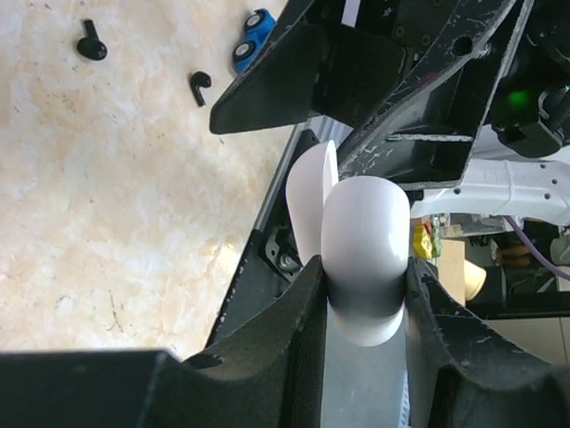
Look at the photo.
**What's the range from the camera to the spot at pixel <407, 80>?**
18.4 centimeters

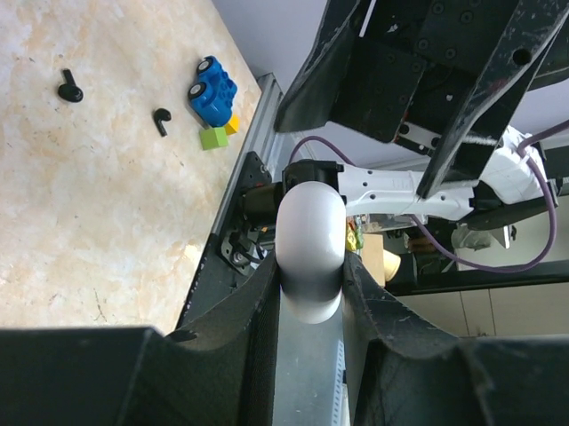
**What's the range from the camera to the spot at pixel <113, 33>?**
41.2 centimeters

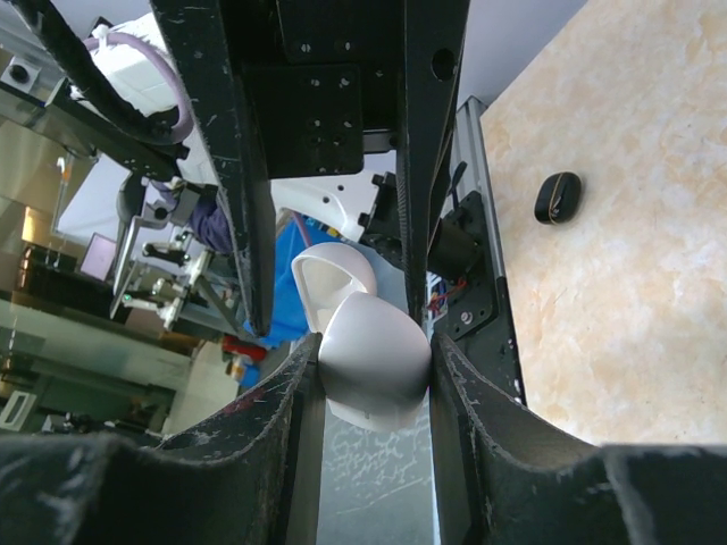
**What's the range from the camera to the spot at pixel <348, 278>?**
14.4 centimeters

